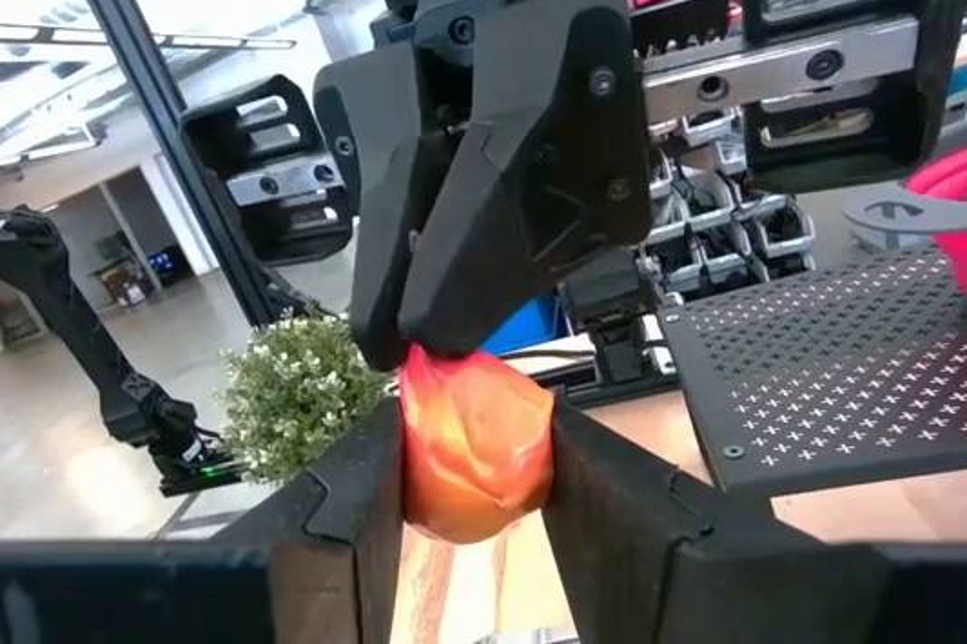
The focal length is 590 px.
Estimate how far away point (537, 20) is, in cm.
12.0
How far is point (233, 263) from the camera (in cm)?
64.6
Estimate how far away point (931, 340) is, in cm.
31.5
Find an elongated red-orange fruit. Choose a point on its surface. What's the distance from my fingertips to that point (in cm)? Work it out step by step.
Where the fingertips would meet: pixel (465, 420), depth ≈ 10.9 cm
Elongated red-orange fruit: pixel (474, 447), depth ≈ 9.0 cm
Forward = object depth - fingertip depth = 9.0 - 10.9 = -1.9 cm
Right of the fingertips ≈ 0.0 cm
Down from the fingertips ≈ 0.1 cm
Distance = √(forward² + right² + down²) = √((-1.9)² + 0.0² + 0.1²) = 1.9 cm
